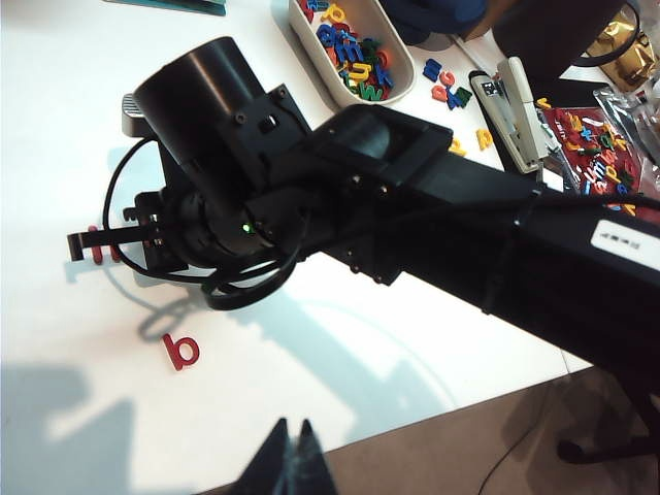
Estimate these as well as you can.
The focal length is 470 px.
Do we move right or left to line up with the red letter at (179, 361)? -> left
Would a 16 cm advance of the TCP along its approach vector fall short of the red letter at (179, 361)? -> yes
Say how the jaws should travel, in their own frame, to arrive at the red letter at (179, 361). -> left by 12.4 cm, down by 19.0 cm, forward by 22.9 cm
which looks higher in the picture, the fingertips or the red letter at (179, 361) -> the red letter at (179, 361)
